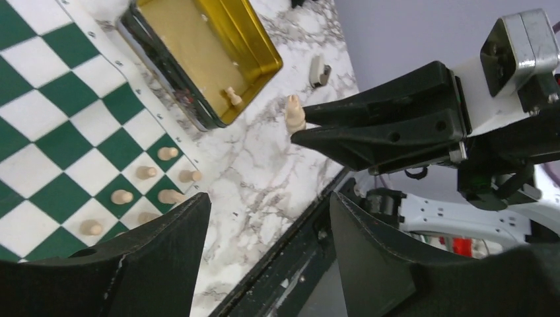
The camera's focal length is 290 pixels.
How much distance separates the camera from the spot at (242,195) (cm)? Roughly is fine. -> 45
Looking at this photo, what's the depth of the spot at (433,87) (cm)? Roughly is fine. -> 21
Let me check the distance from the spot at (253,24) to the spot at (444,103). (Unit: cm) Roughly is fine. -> 32
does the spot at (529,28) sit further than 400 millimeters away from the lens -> no
